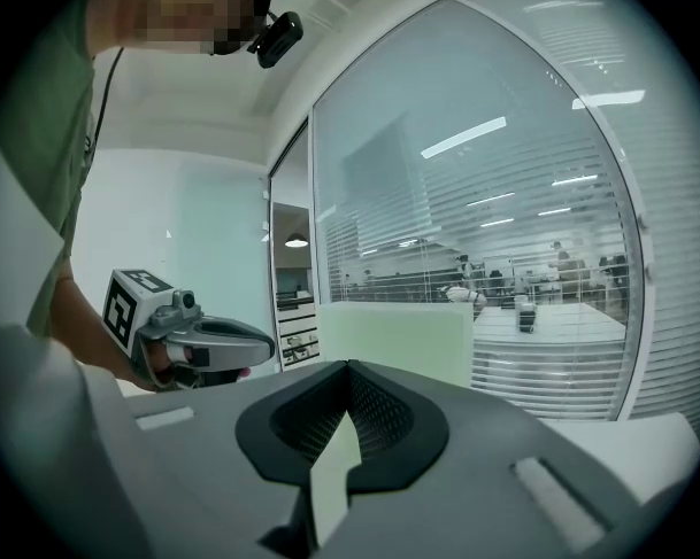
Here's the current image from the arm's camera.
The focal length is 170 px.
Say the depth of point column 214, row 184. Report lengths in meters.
approx. 1.251 m
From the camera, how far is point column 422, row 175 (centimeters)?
approx. 44.1 cm
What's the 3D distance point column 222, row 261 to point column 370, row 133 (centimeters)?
approx. 148.0 cm
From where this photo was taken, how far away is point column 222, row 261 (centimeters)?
approx. 131.7 cm
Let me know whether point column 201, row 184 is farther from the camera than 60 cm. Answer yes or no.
yes
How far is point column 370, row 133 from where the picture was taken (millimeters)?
approx. 559 mm
